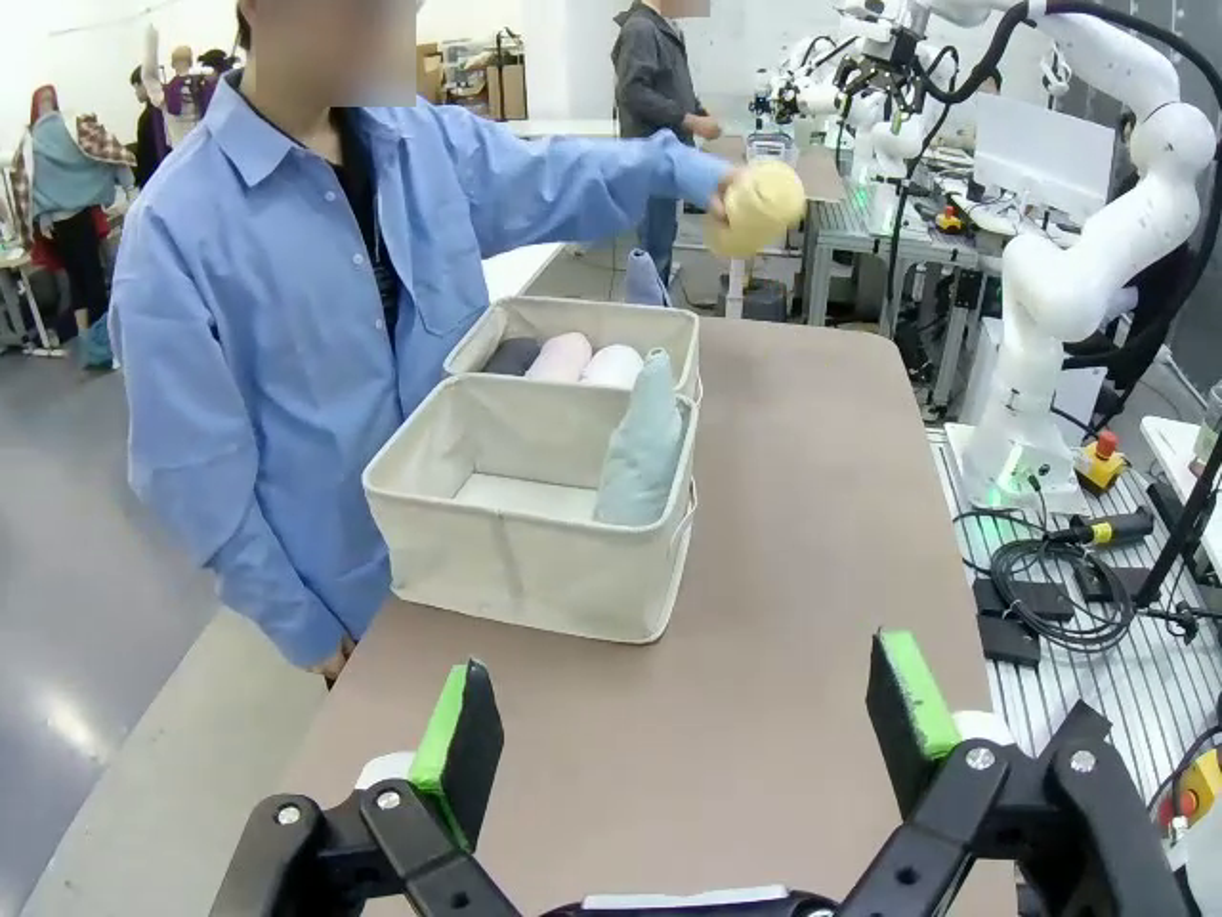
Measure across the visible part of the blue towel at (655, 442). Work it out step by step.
Real span ~ 6.3 cm
Endpoints: (615, 432), (680, 448)
Span in pixels = sqrt((680 - 615)**2 + (448 - 432)**2) = 67 px
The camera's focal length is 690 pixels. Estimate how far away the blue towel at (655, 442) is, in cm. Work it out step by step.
Depth = focal length * real span / span in pixels = 690 * 6.3 / 67 = 64.9 cm
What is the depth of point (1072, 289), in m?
0.769
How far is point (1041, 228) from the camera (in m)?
1.968
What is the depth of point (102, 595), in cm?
184.3
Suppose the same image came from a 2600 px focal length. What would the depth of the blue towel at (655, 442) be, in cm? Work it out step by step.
Depth = focal length * real span / span in pixels = 2600 * 6.3 / 67 = 244.5 cm
